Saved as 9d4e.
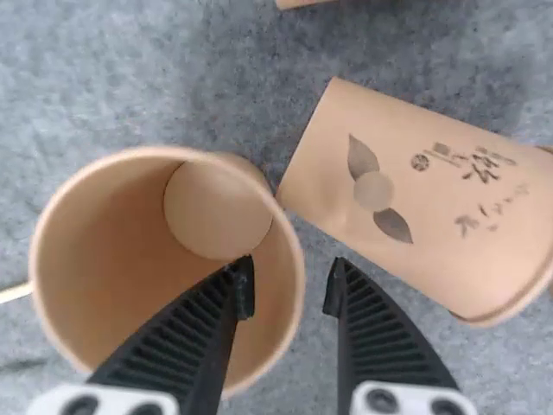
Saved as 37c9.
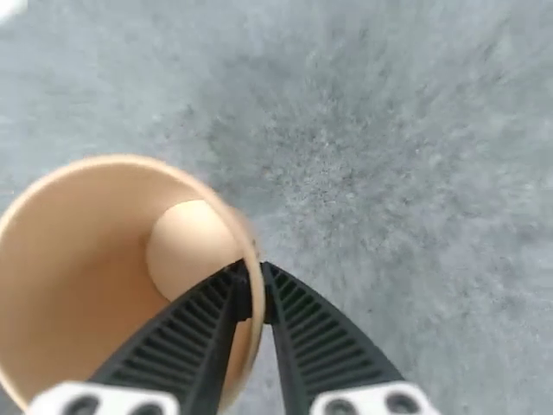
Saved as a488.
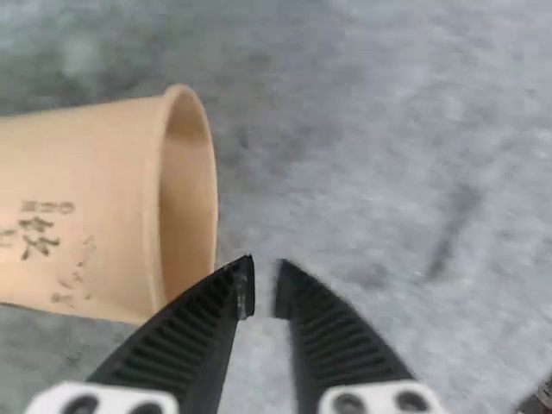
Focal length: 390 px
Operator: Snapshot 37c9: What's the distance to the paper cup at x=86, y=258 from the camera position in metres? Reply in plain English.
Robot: Its depth is about 0.166 m.
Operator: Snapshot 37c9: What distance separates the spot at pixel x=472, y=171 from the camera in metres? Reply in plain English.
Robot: About 0.253 m.
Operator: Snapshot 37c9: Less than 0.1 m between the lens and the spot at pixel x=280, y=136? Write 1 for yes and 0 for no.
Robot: 0
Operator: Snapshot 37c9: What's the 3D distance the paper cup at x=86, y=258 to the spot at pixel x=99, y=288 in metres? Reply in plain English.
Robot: My estimate is 0.016 m.
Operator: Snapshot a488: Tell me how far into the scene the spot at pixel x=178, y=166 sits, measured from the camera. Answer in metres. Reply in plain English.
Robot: Close to 0.152 m.
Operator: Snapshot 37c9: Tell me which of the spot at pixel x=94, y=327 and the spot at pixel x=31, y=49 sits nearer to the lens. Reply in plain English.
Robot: That would be the spot at pixel x=94, y=327.
